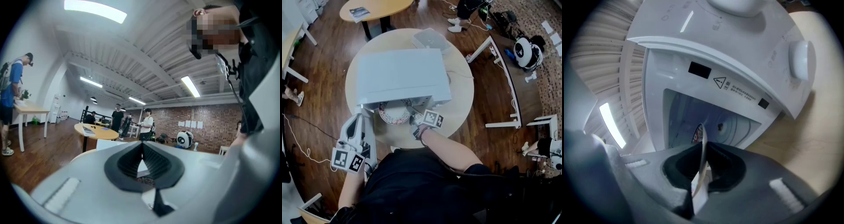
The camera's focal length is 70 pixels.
The z-distance from the camera to the point at (156, 110) is 4.2 m.
In camera coordinates, the point at (195, 105) has a depth of 2.4 m.
From where the picture was taken, the point at (181, 126) is about 2.6 m away.
Between the point at (79, 125) and the point at (121, 94), the one closer to the camera is the point at (79, 125).
